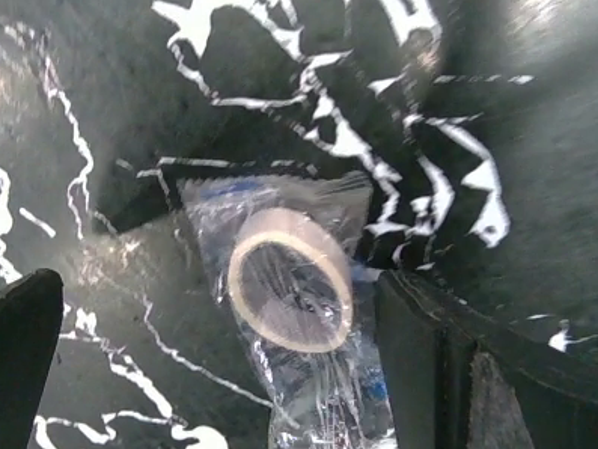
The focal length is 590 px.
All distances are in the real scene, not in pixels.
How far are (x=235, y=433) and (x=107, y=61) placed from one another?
12.1 cm

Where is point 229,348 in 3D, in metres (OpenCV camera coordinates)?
(-0.020, 0.036, 0.172)

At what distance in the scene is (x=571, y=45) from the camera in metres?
0.12

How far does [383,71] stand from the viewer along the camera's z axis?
0.425 feet

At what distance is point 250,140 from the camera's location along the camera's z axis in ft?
0.46

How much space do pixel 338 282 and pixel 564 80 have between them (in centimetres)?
6.6

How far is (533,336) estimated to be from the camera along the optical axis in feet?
0.53

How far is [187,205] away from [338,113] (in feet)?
0.15

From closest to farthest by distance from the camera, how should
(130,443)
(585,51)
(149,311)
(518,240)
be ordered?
(585,51) < (518,240) < (149,311) < (130,443)

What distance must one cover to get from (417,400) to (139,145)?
0.09 m

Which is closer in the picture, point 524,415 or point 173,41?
point 524,415

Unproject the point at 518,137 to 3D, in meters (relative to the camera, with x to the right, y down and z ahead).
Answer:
(0.048, -0.019, 0.134)

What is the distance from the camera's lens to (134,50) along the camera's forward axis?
0.431 ft

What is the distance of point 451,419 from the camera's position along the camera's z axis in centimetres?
10.3

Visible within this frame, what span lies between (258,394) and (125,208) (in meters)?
0.07

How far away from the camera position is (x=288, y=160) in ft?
0.46

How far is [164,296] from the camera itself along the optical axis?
0.541 ft

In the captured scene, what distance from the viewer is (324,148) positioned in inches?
5.48

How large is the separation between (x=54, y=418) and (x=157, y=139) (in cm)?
11.2

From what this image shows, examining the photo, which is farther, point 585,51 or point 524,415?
point 585,51

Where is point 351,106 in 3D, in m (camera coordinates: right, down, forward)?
(0.012, -0.027, 0.134)

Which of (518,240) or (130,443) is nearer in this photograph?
(518,240)

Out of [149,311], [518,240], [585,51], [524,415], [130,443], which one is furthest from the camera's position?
[130,443]
